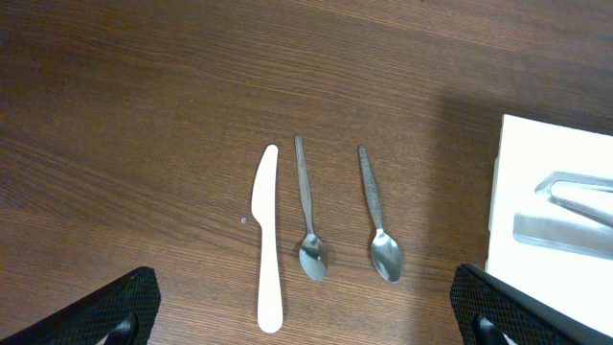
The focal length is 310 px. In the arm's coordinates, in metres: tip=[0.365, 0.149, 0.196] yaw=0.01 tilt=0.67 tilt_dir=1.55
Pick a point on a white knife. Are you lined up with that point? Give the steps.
White knife: pixel (262, 197)
Going straight down, the gripper lands at: (301, 254)
Offset right in the picture ≈ -0.038 m
Offset up in the picture ≈ 0.053 m
Picture right, in the arm's axes = (cos(yaw), sin(yaw)) = (cos(0.01), sin(0.01)) = (1.000, 0.010)
Picture up, in the arm's axes = (-sin(yaw), cos(yaw)) = (-0.010, 1.000)
Move = offset right × picture right + offset up × picture up = -0.038 × (1.000, 0.010) + 0.053 × (-0.010, 1.000) = (-0.039, 0.053) m
New position = tip + move = (0.365, 0.149) + (-0.039, 0.053) = (0.326, 0.202) m
Distance to move = √((-0.039)² + 0.053²) = 0.066 m
Lined up (within 0.02 m)? 0.066 ≥ 0.02, so no
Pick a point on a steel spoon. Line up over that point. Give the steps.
Steel spoon: pixel (388, 259)
Going straight down, the gripper lands at: (301, 254)
Offset right in the picture ≈ 0.083 m
Offset up in the picture ≈ -0.005 m
Picture right, in the arm's axes = (cos(yaw), sin(yaw)) = (cos(0.01), sin(0.01)) = (1.000, 0.010)
Picture up, in the arm's axes = (-sin(yaw), cos(yaw)) = (-0.010, 1.000)
Move = offset right × picture right + offset up × picture up = 0.083 × (1.000, 0.010) + (-0.005) × (-0.010, 1.000) = (0.083, -0.004) m
New position = tip + move = (0.365, 0.149) + (0.083, -0.004) = (0.448, 0.145) m
Distance to move = √(0.083² + (-0.004)²) = 0.083 m
Lined up before the move (within 0.02 m)? 0.083 ≥ 0.02, so no
